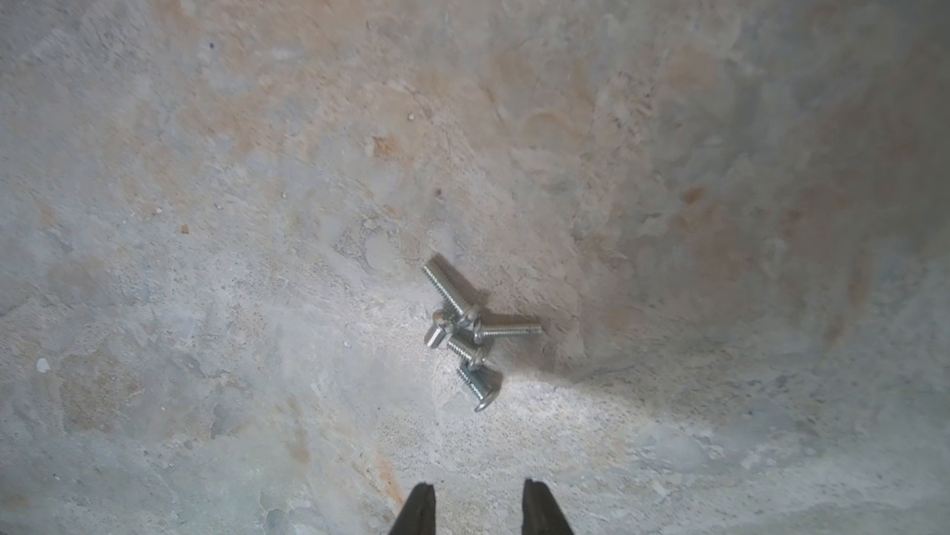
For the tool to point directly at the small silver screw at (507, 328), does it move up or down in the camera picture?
up
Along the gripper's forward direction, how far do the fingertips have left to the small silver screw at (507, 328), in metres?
about 0.043 m
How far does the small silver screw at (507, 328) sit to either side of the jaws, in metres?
0.008 m to the right
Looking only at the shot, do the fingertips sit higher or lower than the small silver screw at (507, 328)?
lower
